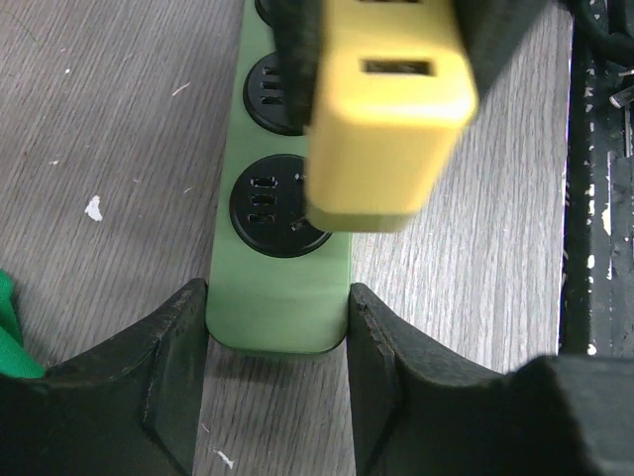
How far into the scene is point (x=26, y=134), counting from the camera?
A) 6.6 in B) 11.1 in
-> A
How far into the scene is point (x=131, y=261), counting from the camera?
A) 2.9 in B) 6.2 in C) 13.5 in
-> B
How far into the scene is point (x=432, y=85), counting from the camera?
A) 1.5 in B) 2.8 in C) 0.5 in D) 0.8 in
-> B
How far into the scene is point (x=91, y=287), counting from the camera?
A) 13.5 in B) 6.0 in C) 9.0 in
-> B
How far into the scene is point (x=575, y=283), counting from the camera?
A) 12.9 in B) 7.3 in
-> B
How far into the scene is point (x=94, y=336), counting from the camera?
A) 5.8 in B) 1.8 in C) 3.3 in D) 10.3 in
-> A
